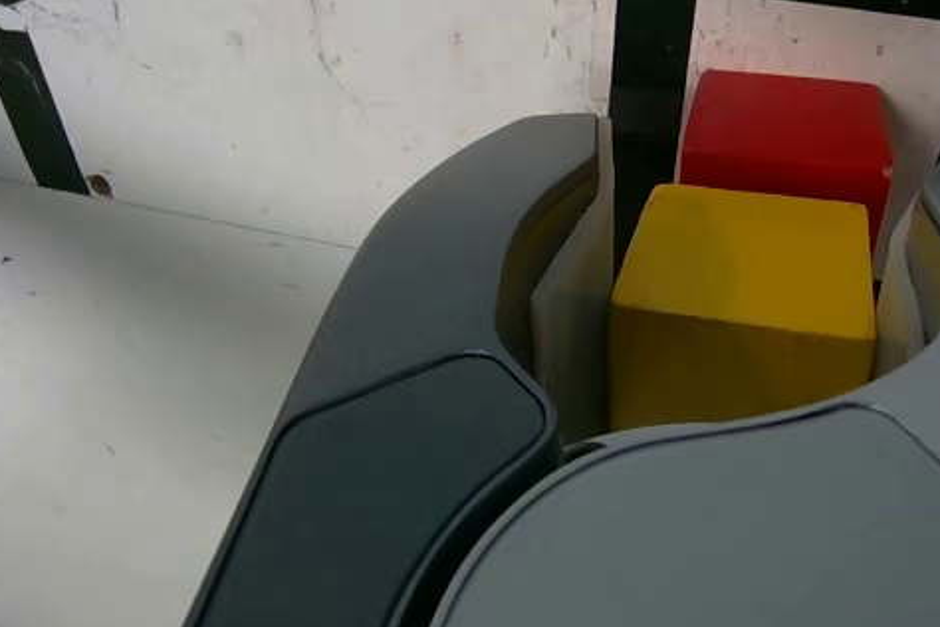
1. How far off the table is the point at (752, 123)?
2.5 cm
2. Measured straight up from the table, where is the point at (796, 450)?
12.9 cm
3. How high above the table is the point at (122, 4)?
0.0 cm
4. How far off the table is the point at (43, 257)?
0.0 cm
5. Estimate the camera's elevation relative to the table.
17.3 cm
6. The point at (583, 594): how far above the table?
14.3 cm
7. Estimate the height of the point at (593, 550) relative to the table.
14.0 cm
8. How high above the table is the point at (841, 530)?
13.6 cm
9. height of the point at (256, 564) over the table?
14.4 cm
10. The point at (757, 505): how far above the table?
13.4 cm
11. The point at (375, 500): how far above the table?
13.7 cm
